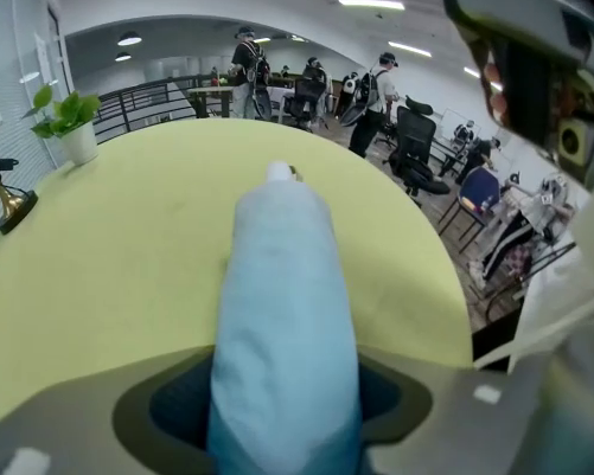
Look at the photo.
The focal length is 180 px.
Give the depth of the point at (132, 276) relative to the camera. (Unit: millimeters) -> 126 millimeters
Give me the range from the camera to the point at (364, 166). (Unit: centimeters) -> 40.0 centimeters
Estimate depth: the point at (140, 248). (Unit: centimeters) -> 15.0 centimeters
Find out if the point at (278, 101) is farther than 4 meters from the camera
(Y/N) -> N
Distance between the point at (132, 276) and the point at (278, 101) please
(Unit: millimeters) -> 3834 millimeters
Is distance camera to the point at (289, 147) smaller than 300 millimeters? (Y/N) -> N
